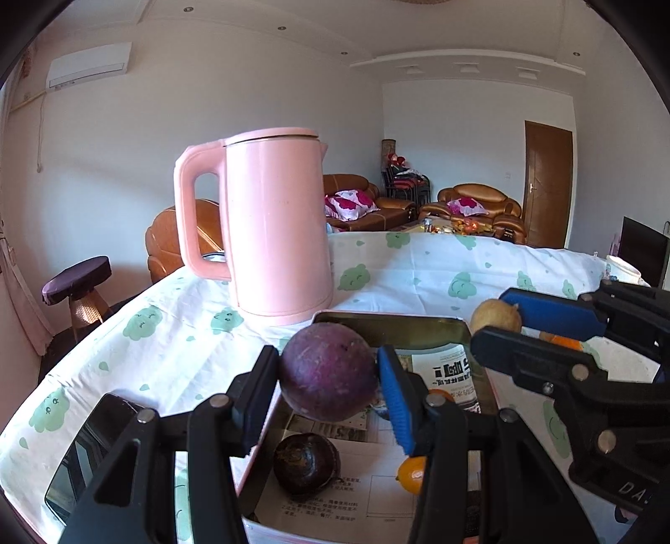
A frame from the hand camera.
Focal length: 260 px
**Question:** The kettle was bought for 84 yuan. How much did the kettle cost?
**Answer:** 84 yuan

**Question:** How far away from the viewer does the dark wrinkled fruit at [306, 465] sit?
**Answer:** approx. 12.2 cm

**Question:** Looking at this photo, what's the depth of the round purple fruit at [329, 373]?
**Answer:** approx. 9.8 cm

**Question:** what's the gap in depth from the pink kettle at [277, 226] to the spot at pixel [107, 288]
**Answer:** approx. 130.3 cm

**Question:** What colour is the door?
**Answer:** The door is brown.

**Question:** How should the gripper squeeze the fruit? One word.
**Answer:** Gently

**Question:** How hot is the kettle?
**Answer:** I can't tell the kettle's temperature from a photo.

